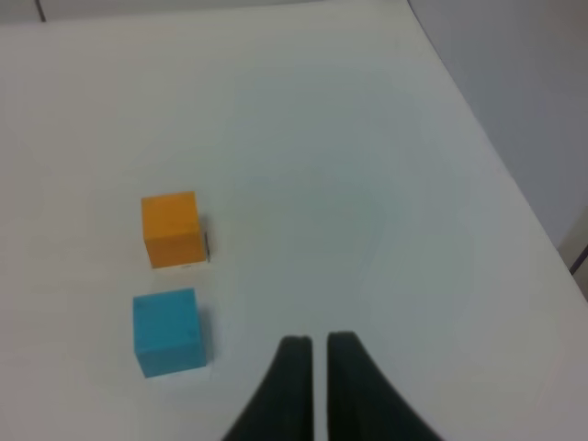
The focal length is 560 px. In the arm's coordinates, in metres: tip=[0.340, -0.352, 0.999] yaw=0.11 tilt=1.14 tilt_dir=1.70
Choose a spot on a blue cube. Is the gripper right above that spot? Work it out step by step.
Blue cube: pixel (167, 331)
Spot straight below the gripper: below the picture
Error right in the picture ≈ -0.085 m
Error up in the picture ≈ 0.135 m
Picture right, in the arm's axes = (cos(yaw), sin(yaw)) = (cos(0.11), sin(0.11)) = (0.994, 0.110)
Picture up, in the arm's axes = (-sin(yaw), cos(yaw)) = (-0.110, 0.994)
Move = error right × picture right + error up × picture up = -0.085 × (0.994, 0.110) + 0.135 × (-0.110, 0.994) = (-0.099, 0.125) m
Target = tip + move = (0.340, -0.352) + (-0.099, 0.125) = (0.241, -0.227) m
Distance to move = √((-0.099)² + 0.125²) = 0.159 m
Lined up (within 0.02 m)? 0.159 ≥ 0.02, so no
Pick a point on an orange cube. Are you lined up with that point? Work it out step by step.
Orange cube: pixel (171, 229)
Spot straight below the gripper: below the picture
Error right in the picture ≈ -0.092 m
Error up in the picture ≈ 0.217 m
Picture right, in the arm's axes = (cos(yaw), sin(yaw)) = (cos(0.11), sin(0.11)) = (0.994, 0.110)
Picture up, in the arm's axes = (-sin(yaw), cos(yaw)) = (-0.110, 0.994)
Move = error right × picture right + error up × picture up = -0.092 × (0.994, 0.110) + 0.217 × (-0.110, 0.994) = (-0.115, 0.206) m
Target = tip + move = (0.340, -0.352) + (-0.115, 0.206) = (0.225, -0.146) m
Distance to move = √((-0.115)² + 0.206²) = 0.236 m
Lined up (within 0.02 m)? 0.236 ≥ 0.02, so no
